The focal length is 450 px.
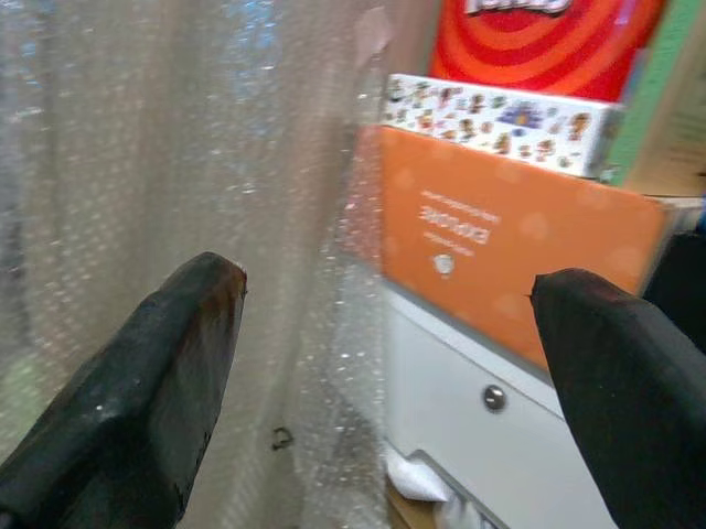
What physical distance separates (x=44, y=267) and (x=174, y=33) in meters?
0.164

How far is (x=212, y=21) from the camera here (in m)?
0.282

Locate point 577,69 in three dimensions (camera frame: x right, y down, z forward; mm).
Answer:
(176, -148, 349)

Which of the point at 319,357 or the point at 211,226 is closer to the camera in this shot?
the point at 211,226

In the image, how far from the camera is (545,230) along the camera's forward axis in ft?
1.089

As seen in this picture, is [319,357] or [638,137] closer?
[638,137]

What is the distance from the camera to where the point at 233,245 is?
1.135 feet

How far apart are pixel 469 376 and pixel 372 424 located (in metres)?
0.134

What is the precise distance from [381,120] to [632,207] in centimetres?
21.9

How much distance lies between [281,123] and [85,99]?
0.129m

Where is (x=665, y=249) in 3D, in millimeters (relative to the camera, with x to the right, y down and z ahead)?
(198, -6, 282)

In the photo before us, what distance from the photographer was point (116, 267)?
0.296 meters

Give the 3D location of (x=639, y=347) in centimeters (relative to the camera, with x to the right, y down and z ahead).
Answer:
(4.3, 1.3, 6.7)

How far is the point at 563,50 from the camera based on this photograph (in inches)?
14.12

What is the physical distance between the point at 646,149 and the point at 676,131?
25 mm

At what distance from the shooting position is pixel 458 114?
40.2cm

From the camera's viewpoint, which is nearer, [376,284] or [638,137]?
[638,137]

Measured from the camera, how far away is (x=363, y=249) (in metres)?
0.437

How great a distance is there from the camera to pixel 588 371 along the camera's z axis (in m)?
0.079

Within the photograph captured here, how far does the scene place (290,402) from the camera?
0.444 metres

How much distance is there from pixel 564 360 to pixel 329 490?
47.3 cm
